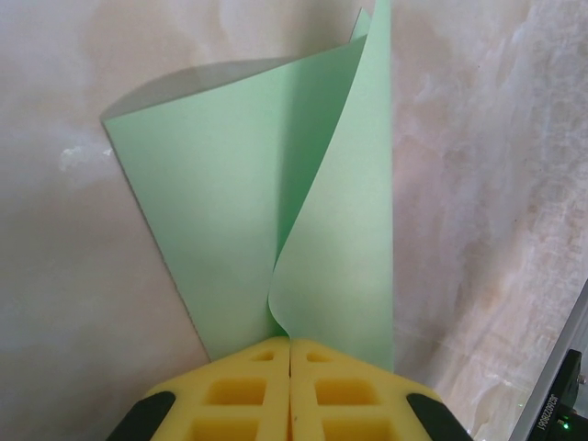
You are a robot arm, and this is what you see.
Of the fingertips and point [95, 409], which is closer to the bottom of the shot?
Point [95, 409]

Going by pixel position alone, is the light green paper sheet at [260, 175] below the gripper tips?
No

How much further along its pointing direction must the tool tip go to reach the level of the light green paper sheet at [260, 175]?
About 0.007 m

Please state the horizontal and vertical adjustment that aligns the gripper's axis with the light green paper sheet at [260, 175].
Left 0.007 m; up 0.047 m

